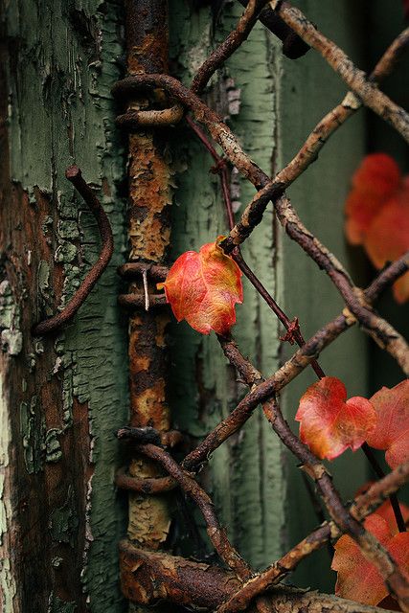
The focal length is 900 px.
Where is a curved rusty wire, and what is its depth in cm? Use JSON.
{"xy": [99, 263], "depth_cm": 36.6}
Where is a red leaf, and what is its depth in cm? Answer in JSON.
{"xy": [204, 288], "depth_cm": 34.8}
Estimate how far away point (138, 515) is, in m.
0.388
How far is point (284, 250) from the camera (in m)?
0.418
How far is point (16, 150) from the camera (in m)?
0.338
